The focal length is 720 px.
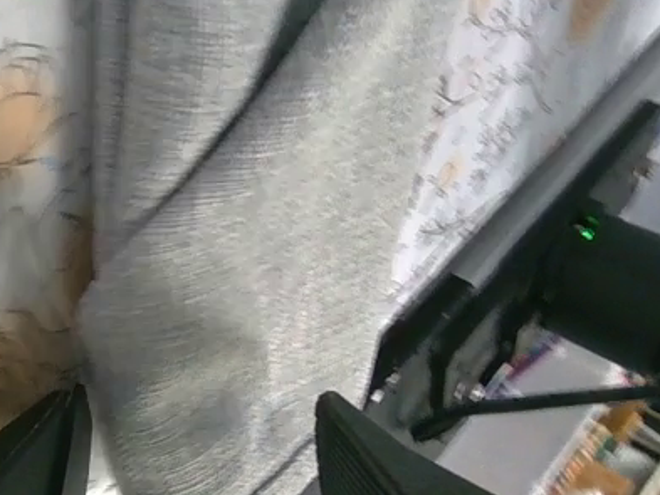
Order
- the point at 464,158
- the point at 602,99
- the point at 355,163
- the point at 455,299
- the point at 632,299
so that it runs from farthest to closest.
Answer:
the point at 602,99 > the point at 632,299 > the point at 455,299 > the point at 464,158 > the point at 355,163

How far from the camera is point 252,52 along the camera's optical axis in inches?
4.90

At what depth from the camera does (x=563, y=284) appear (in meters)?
0.35

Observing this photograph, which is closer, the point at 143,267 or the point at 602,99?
the point at 143,267

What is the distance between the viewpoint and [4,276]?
11.6cm

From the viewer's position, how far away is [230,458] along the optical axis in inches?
6.39

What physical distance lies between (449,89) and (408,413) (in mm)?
153

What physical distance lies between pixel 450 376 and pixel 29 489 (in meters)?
0.24

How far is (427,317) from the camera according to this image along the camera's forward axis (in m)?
0.30

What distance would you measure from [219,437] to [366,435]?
5.2 cm

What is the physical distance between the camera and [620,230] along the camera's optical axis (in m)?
0.35

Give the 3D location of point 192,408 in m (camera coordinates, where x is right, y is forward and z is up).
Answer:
(-0.029, 0.147, -0.034)

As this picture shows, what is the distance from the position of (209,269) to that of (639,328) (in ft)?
0.85

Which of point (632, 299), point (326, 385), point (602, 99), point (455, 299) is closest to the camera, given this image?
point (326, 385)

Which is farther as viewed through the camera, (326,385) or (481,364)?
(481,364)

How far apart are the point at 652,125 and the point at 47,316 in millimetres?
364

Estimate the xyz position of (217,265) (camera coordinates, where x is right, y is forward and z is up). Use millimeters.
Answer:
(-21, 135, -4)

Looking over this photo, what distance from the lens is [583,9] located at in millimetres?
286

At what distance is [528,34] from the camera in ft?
0.84

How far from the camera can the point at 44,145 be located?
0.372 feet

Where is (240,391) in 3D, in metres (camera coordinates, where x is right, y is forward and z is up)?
(-0.020, 0.158, -0.032)

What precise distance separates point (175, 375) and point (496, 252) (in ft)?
0.70

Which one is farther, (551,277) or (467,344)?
(551,277)
